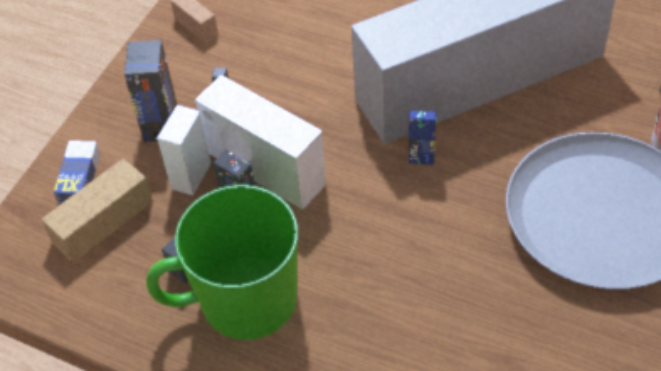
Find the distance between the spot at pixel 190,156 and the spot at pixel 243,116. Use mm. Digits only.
60
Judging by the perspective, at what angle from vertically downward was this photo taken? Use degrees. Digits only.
37
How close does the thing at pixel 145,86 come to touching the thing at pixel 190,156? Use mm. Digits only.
25
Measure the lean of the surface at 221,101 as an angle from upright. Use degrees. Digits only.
89
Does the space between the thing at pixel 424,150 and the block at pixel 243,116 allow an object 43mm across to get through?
Yep
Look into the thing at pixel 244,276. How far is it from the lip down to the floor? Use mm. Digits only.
90
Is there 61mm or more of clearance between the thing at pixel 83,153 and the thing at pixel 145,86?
Nope
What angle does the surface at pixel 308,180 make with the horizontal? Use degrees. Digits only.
90
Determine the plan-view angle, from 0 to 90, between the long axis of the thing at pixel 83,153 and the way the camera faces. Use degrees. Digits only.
9
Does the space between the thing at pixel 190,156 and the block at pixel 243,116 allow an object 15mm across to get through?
Nope
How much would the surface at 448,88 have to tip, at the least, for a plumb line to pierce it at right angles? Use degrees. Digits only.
90
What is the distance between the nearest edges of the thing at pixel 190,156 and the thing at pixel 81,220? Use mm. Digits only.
20
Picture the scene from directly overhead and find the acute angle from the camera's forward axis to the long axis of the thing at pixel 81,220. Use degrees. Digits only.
49
